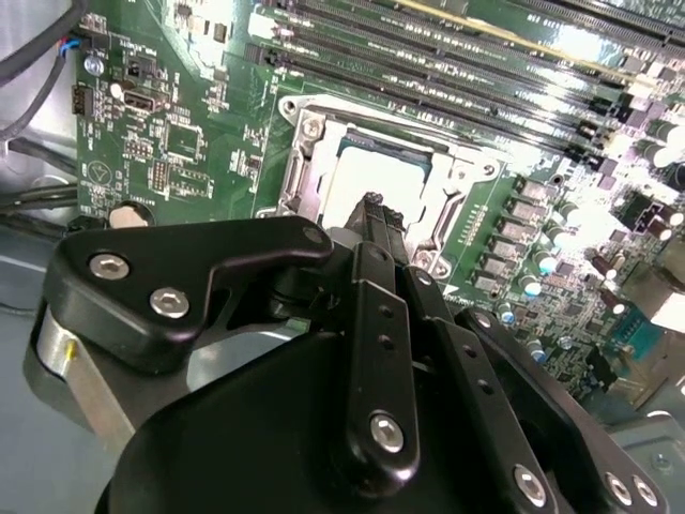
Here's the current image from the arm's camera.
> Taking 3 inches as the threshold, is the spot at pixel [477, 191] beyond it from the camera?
yes
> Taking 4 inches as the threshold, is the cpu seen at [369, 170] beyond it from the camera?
yes
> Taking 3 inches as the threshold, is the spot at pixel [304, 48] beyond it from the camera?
yes
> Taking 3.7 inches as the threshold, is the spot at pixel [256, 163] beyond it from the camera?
yes
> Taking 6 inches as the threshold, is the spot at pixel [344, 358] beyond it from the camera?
no
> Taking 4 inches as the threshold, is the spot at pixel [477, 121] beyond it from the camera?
yes
